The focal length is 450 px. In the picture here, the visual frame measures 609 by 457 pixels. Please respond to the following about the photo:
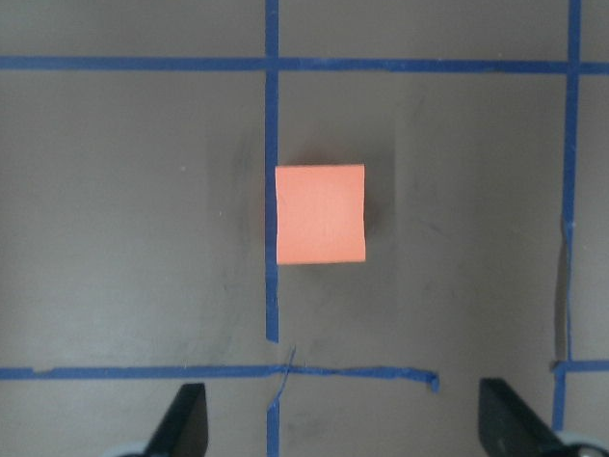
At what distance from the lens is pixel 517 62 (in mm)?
346

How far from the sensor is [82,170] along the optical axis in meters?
0.34

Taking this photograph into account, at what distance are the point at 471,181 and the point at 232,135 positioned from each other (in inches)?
7.52

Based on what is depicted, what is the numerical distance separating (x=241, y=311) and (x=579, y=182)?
0.29 meters

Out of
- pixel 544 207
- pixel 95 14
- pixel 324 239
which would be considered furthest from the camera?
pixel 544 207

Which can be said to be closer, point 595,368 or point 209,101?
point 209,101

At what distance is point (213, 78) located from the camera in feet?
1.12

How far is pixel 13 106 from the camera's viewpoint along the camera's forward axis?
0.34 m

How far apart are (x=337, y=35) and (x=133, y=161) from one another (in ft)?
0.60

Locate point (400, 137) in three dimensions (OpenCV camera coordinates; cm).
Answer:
(7.5, -7.1, 34.9)

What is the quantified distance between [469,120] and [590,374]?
0.23m

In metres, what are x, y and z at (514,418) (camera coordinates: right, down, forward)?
(0.056, 0.051, 0.119)

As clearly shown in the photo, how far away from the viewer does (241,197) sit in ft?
1.15

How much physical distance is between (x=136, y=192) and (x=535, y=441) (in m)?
0.31

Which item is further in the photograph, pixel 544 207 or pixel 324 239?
pixel 544 207

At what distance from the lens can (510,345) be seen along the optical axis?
36.7 cm

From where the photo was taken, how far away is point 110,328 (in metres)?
0.36

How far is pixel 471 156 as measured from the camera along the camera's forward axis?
0.35 m

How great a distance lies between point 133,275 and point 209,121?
13.4 cm

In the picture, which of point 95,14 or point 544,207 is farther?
point 544,207

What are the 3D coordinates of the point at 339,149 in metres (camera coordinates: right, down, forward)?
(0.027, -0.061, 0.349)

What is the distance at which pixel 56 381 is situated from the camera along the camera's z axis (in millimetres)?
358

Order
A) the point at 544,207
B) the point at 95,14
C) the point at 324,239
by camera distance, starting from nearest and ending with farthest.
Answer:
the point at 324,239 < the point at 95,14 < the point at 544,207
